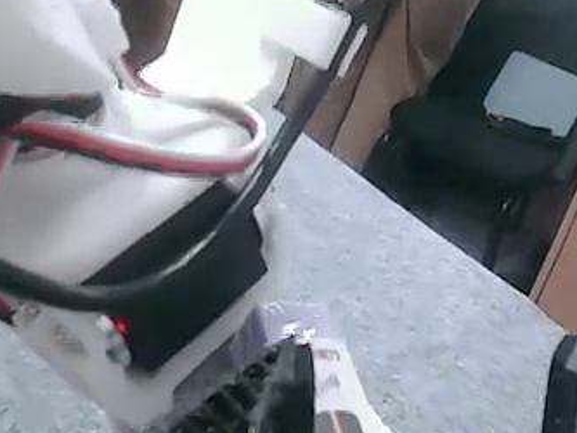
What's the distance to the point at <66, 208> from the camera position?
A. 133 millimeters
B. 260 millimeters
A.

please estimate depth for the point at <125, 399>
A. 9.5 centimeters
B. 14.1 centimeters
B.

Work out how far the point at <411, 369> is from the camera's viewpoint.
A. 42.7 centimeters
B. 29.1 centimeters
A.

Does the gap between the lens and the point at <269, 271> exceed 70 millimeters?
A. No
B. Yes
B.

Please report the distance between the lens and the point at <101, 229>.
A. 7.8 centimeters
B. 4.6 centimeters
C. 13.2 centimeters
C.

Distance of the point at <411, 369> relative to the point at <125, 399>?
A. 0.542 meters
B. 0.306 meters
B.

